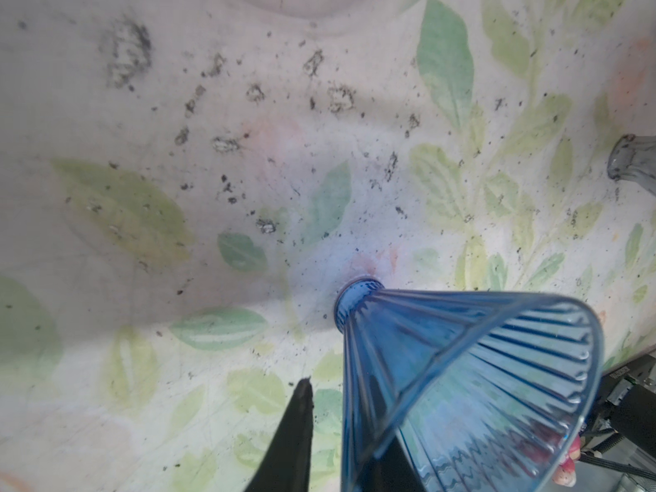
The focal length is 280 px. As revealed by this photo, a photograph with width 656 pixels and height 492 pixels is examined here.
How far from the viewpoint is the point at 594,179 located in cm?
20.0

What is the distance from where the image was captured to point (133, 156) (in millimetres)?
91

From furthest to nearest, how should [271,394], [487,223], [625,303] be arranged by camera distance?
[625,303] → [487,223] → [271,394]

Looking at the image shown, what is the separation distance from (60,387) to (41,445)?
24mm

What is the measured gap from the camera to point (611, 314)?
0.294 meters

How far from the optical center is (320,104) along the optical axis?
0.353 ft

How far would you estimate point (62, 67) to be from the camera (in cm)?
7.8

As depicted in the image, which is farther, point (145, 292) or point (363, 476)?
point (145, 292)

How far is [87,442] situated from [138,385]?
1.08 inches

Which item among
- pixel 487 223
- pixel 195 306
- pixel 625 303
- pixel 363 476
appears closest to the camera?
pixel 363 476

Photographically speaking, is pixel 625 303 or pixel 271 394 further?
pixel 625 303

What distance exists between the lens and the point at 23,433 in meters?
0.105

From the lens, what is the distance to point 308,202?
11.8cm

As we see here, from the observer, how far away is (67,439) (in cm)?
11.2

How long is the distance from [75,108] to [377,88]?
0.102 m

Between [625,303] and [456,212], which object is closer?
[456,212]

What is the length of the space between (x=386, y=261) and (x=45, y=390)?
14.2 centimetres

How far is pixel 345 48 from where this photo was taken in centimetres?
10.5

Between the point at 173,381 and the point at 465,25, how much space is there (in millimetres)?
193

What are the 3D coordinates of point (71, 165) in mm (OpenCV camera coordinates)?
(-77, -23, 86)

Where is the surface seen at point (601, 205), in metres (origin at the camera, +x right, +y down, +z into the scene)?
(0.219, -0.030, 0.217)

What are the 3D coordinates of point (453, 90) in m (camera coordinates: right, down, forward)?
(0.060, -0.069, 0.129)

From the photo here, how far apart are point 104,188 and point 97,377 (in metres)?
0.067
